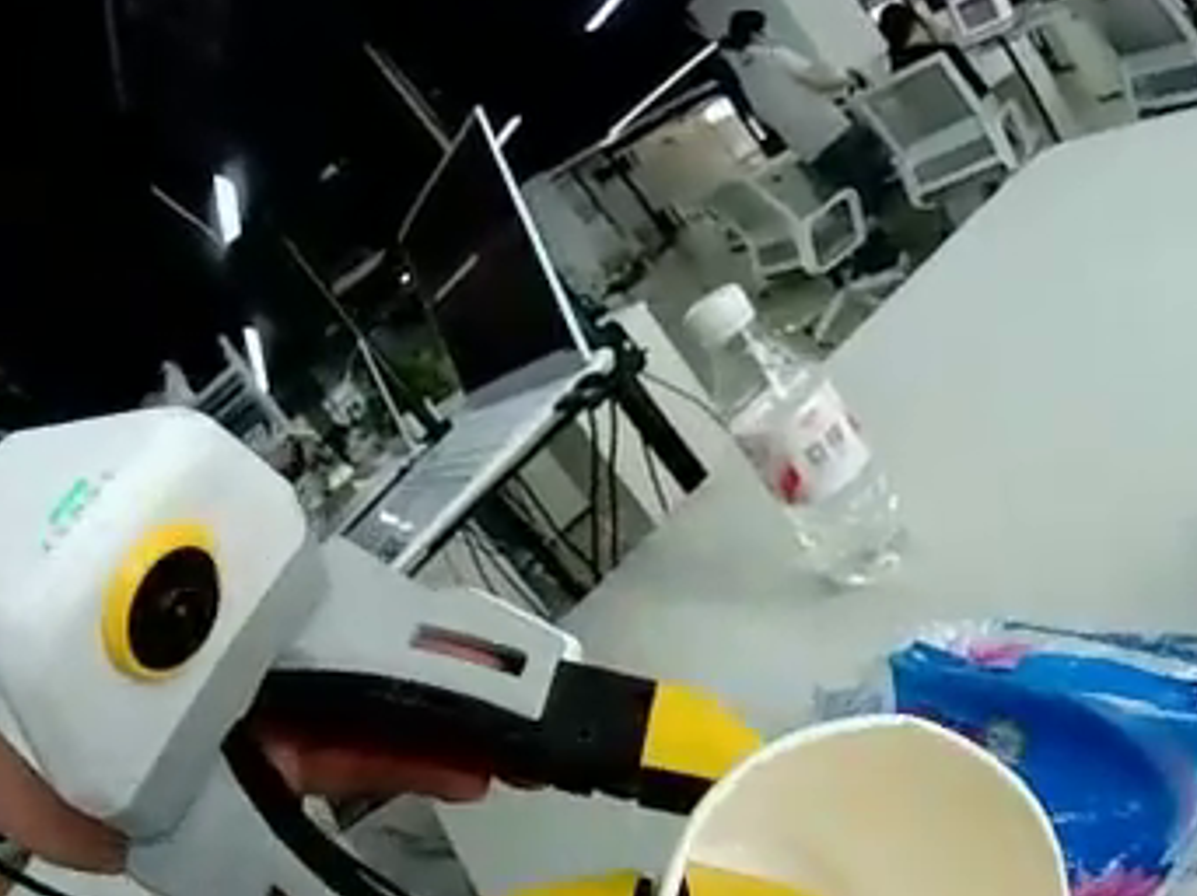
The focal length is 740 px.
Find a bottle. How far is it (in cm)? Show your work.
Location: (771, 393)
Edges: (753, 462), (842, 406)
Size in the image = √((842 − 753)² + (462 − 406)²) = 105 px
Physical size ≈ 5.4 cm
Distance from the camera = focal length × physical size ÷ size in the image = 740 × 5.4 ÷ 105 = 38.1 cm
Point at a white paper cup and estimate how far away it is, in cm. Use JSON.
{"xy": [890, 820], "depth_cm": 12.1}
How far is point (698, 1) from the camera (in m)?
4.06
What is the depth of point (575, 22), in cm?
415.8
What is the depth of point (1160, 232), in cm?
48.8
